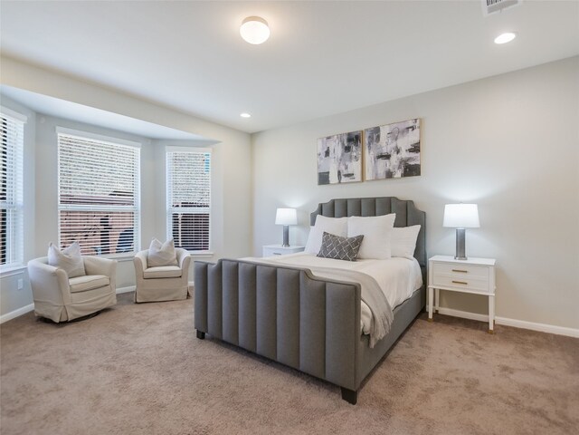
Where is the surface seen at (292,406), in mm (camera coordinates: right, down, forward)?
(19, 1143, 1740)

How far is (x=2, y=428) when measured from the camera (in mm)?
1530

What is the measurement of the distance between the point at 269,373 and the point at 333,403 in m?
0.54

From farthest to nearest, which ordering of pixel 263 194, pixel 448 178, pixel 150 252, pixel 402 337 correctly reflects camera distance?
1. pixel 263 194
2. pixel 150 252
3. pixel 448 178
4. pixel 402 337

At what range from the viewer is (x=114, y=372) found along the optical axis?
6.98 feet

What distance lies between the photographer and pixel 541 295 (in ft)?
9.60

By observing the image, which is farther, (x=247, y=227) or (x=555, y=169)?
(x=247, y=227)

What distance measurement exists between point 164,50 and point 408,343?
11.5ft

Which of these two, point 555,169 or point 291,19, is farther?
point 555,169

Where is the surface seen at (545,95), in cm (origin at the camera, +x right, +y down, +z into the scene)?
(258, -123, 290)

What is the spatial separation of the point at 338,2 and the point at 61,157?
398cm

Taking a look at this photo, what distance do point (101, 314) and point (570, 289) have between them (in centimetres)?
503

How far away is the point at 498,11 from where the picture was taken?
2080mm

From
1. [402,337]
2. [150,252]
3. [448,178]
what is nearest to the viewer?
[402,337]

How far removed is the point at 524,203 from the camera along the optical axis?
9.84ft

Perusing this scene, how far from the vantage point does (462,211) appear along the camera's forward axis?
300 cm

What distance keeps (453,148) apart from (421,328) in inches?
82.6

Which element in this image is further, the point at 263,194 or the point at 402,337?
the point at 263,194

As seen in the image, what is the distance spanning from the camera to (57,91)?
3129mm

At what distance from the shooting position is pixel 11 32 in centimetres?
240

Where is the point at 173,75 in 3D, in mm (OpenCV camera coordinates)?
(-1265, -1540, 3123)

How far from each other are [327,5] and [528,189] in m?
2.69

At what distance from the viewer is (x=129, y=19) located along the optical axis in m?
2.23
